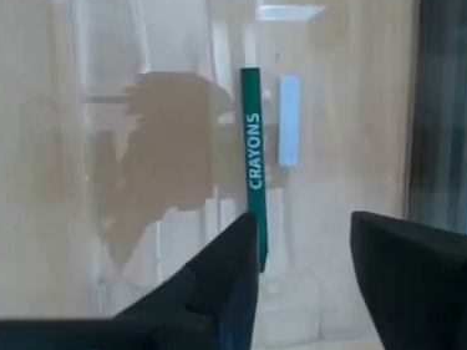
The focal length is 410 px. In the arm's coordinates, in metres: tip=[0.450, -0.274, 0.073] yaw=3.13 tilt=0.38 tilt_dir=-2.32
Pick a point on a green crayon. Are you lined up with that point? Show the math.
Green crayon: pixel (254, 167)
Going straight down, the gripper lands at: (245, 193)
Offset right in the picture ~ 0.004 m
Offset up in the picture ~ 0.012 m
Picture right, in the arm's axes = (cos(yaw), sin(yaw)) = (cos(3.13), sin(3.13)) = (-1.000, 0.012)
Picture up, in the arm's axes = (-sin(yaw), cos(yaw)) = (-0.012, -1.000)
Move = offset right * picture right + offset up * picture up = 0.004 * (-1.000, 0.012) + 0.012 * (-0.012, -1.000) = (-0.004, -0.012) m
Target = tip + move = (0.450, -0.274) + (-0.004, -0.012) = (0.446, -0.286) m
Length of the move = sqrt((-0.004)**2 + (-0.012)**2) = 0.013 m
Lined up (within 0.02 m)? 0.013 < 0.02, so yes
